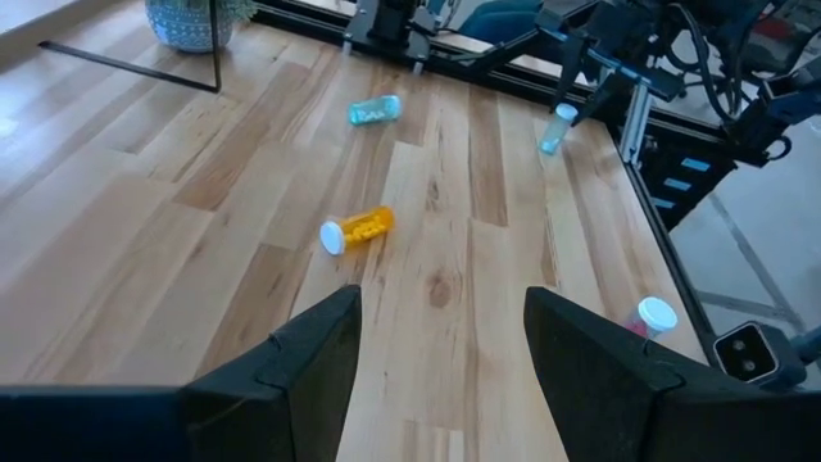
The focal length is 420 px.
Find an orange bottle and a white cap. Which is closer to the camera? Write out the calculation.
Orange bottle: at (347, 232), depth: about 34.8 cm
White cap: at (657, 313), depth: about 30.8 cm
Comparison: 30.8 < 34.8
Answer: white cap
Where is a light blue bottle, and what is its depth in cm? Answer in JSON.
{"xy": [380, 109], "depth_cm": 49.6}
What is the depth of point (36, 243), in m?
0.291
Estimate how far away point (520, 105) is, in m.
0.632
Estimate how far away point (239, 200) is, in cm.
36.5
